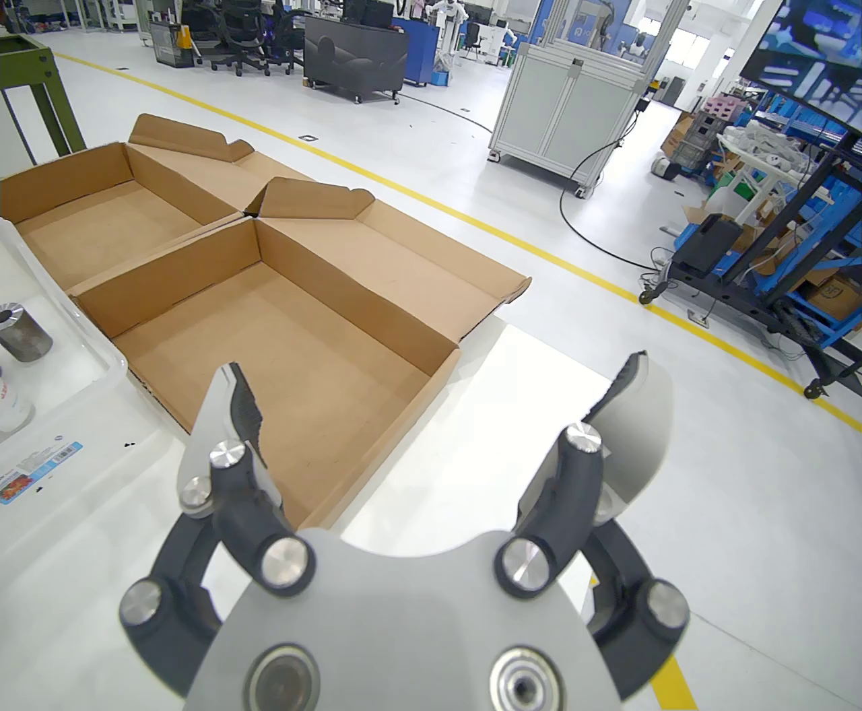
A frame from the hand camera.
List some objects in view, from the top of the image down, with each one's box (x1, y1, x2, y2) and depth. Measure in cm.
- black office chair: [211, 0, 270, 76], 301.0 cm
- black office chair: [265, 0, 312, 75], 331.9 cm
- black rolling stand: [304, 16, 409, 104], 295.2 cm
- blue cabinet: [393, 18, 439, 84], 368.1 cm
- black office chair: [464, 22, 482, 61], 622.8 cm
- open cardboard box: [0, 114, 307, 290], 45.6 cm
- open cardboard box: [73, 179, 529, 526], 41.7 cm

